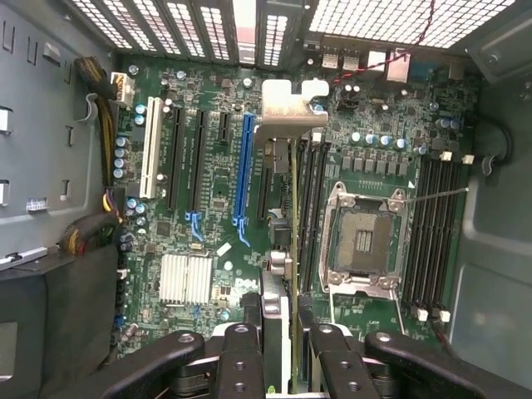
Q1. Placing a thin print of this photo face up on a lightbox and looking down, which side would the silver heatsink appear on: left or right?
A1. left

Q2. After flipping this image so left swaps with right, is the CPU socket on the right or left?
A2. left

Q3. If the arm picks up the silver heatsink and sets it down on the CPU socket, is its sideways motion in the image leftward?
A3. no

